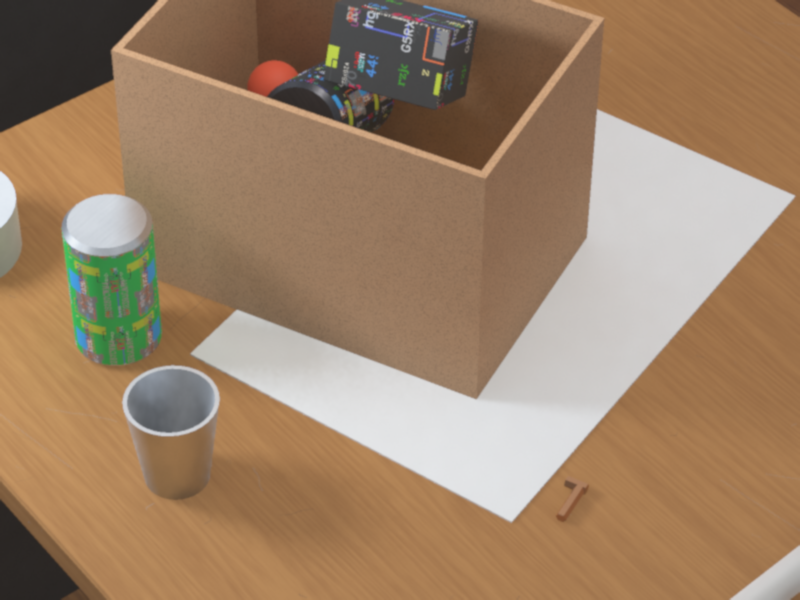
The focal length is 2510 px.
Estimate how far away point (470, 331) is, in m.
1.820
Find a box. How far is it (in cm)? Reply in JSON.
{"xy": [401, 51], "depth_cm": 182.1}
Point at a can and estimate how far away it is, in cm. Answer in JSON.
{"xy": [112, 279], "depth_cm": 182.2}
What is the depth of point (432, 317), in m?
1.830
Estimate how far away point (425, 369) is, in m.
1.871
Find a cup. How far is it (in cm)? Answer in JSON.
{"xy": [173, 428], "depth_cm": 181.2}
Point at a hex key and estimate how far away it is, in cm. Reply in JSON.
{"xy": [572, 497], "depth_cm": 179.0}
